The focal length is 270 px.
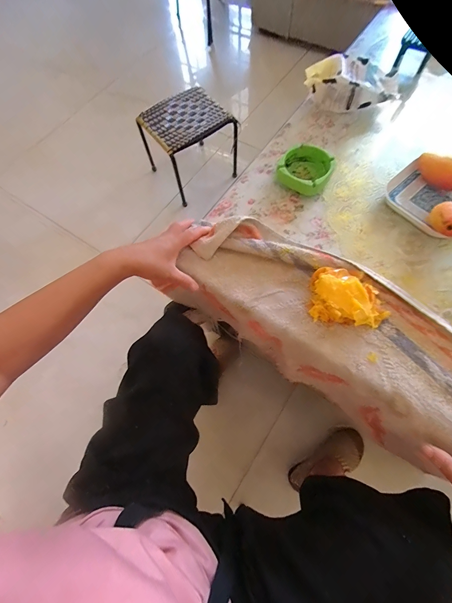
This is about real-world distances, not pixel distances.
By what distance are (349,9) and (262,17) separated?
1.665 feet

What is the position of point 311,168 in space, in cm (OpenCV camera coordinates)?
(16.6, -25.7, 52.7)

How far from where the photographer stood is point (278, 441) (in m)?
0.824

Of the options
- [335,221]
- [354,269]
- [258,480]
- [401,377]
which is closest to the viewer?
[401,377]

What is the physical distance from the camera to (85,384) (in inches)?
33.04

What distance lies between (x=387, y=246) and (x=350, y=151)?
0.227 metres

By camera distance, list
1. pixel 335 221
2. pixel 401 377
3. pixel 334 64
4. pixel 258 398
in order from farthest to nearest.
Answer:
pixel 258 398, pixel 334 64, pixel 335 221, pixel 401 377

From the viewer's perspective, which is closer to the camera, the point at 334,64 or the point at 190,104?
the point at 334,64

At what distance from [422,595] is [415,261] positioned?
457 mm

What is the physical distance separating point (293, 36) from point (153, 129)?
3.836 ft

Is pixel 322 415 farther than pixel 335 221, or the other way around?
pixel 322 415

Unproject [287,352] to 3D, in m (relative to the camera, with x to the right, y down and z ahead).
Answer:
(0.111, 0.091, 0.483)

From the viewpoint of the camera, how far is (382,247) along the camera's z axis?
1.538 feet

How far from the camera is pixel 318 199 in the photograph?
0.509m

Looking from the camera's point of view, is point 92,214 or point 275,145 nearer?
point 275,145

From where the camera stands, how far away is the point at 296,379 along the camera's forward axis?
20.87 inches

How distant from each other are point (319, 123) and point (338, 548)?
2.560ft

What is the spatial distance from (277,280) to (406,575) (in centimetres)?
43.2

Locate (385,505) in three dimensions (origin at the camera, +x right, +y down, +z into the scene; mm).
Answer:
(249, 318, 424)

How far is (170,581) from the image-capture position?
0.294m

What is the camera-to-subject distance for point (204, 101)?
100.8cm

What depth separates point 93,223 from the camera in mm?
1358

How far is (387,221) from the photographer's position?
0.487m
